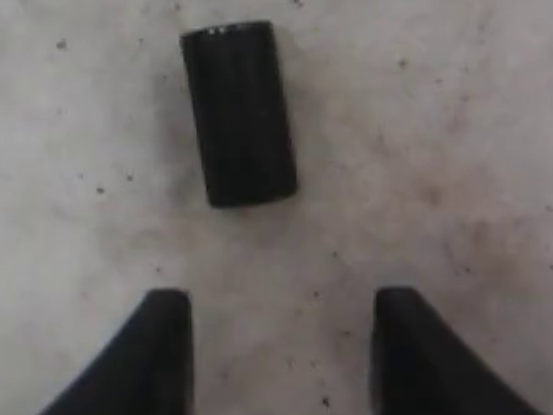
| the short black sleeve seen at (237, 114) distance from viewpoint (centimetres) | 14.8 |
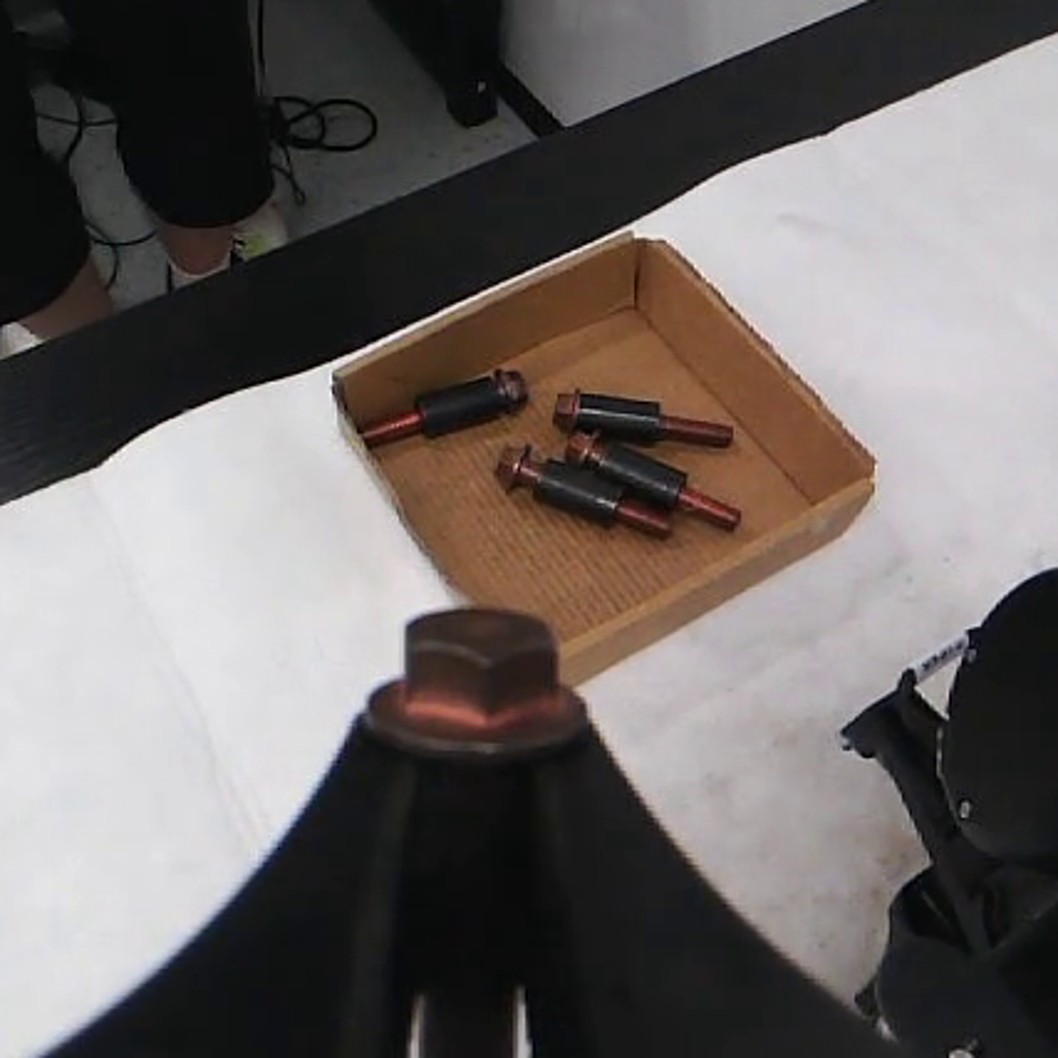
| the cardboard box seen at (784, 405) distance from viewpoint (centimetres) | 49.1 |
